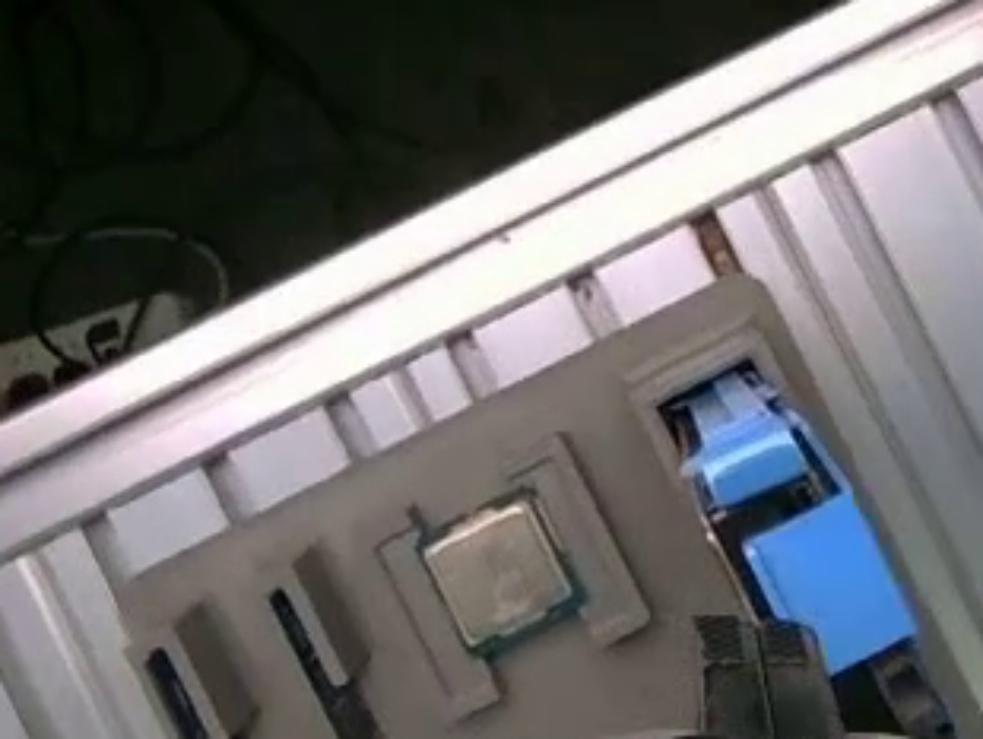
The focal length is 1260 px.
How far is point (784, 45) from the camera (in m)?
0.372
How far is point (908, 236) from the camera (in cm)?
37.2
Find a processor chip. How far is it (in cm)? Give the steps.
Location: (496, 566)
Edge pixels: (472, 519), (528, 630)
Span in pixels = sqrt((528 - 472)**2 + (630 - 519)**2) = 124 px
Physical span ~ 3.5 cm
Depth = focal length * physical span / span in pixels = 1260 * 3.5 / 124 = 35.6 cm
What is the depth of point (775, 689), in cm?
13.6
